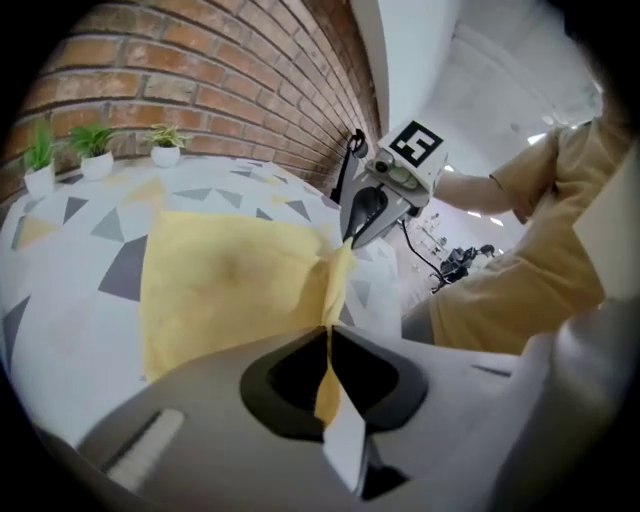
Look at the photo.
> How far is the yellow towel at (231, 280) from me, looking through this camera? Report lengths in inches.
Roughly 5.5 in
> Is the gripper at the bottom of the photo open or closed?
It is closed, or nearly so, on a piece of fabric.
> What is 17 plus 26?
17 plus 26 is 43.
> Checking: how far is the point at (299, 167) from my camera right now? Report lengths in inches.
Roughly 29.0 in
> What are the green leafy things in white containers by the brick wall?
Small potted plants
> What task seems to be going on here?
Handling or folding a cloth
